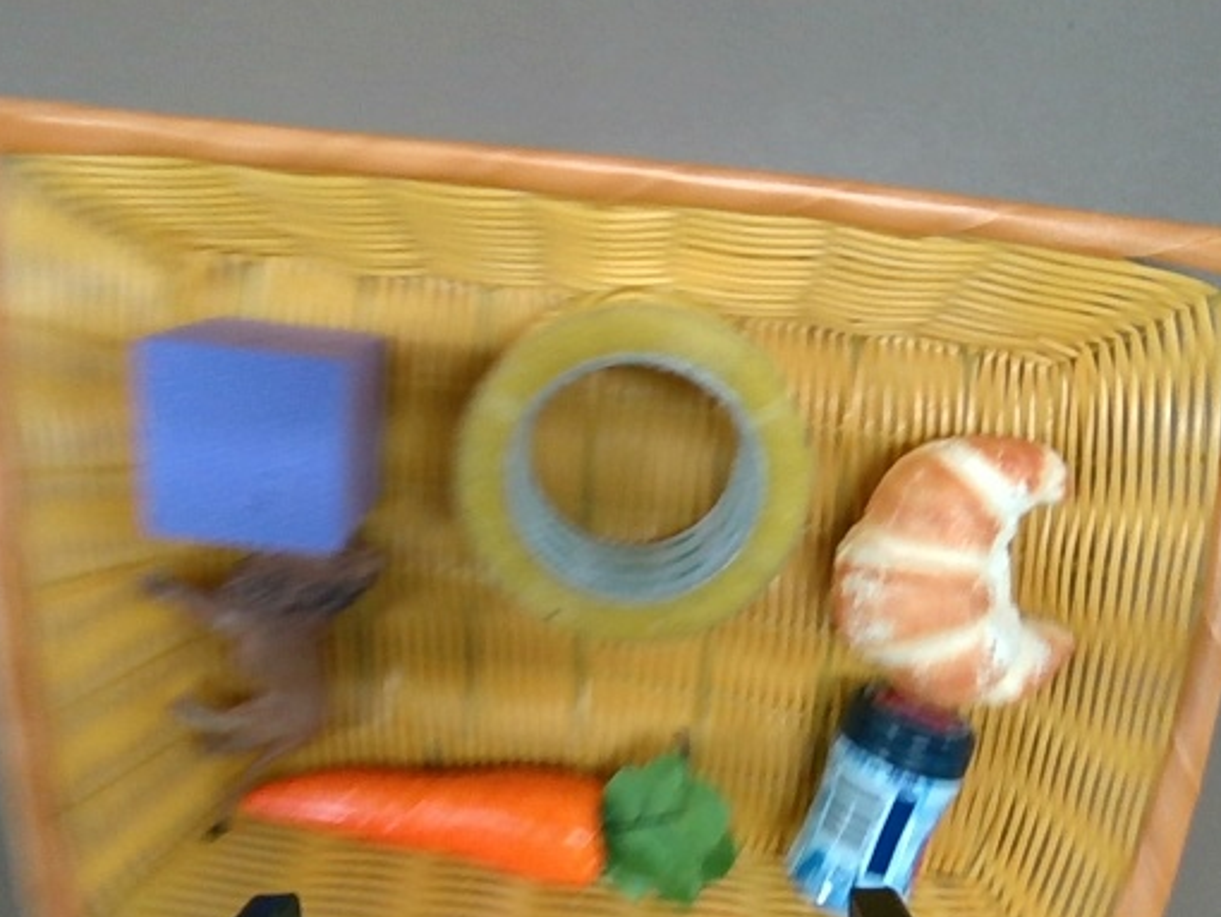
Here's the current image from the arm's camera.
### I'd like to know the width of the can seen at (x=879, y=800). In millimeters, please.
Approx. 43 mm

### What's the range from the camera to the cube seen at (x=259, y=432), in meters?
Approx. 0.274 m

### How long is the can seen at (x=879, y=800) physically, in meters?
Approx. 0.081 m

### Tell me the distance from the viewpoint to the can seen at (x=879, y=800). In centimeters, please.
Approx. 32.7 cm

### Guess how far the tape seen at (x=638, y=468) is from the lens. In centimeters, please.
Approx. 34.3 cm

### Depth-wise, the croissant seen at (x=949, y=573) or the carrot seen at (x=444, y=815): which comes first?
The croissant

